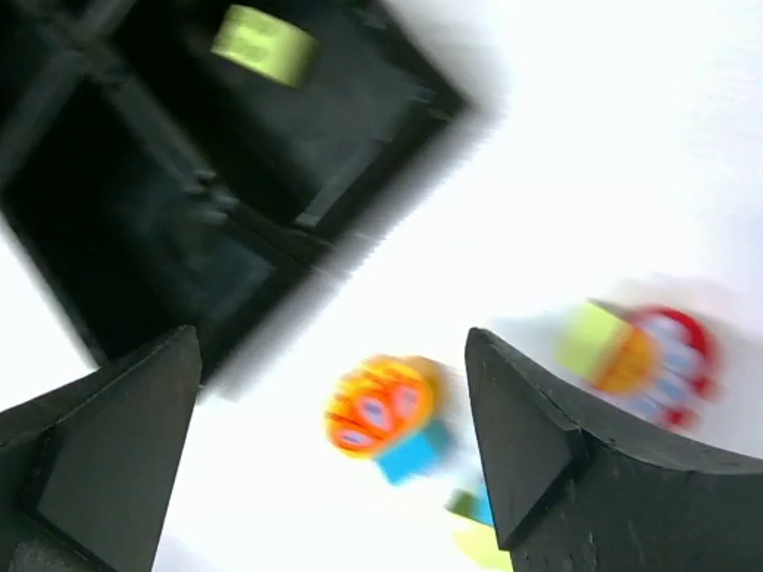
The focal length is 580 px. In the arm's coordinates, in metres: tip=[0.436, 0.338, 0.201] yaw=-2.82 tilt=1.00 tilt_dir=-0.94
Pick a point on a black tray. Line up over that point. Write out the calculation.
Black tray: at (109, 0)
Spot straight below the gripper: (484, 322)
Gap right in the image ≈ -0.184 m
Gap up in the image ≈ 0.175 m
Image right, in the arm's axes = (cos(yaw), sin(yaw)) = (cos(-2.82), sin(-2.82)) = (-0.949, -0.316)
Image up, in the arm's axes = (-sin(yaw), cos(yaw)) = (0.316, -0.949)
Move = gap right × image right + gap up × image up = -0.184 × (-0.949, -0.316) + 0.175 × (0.316, -0.949) = (0.230, -0.108) m
Target = tip + move = (0.436, 0.338) + (0.230, -0.108) = (0.666, 0.230) m
Length of the move = √(0.230² + (-0.108)²) = 0.254 m
Lined up before moving (within 0.02 m)? 0.254 ≥ 0.02, so no
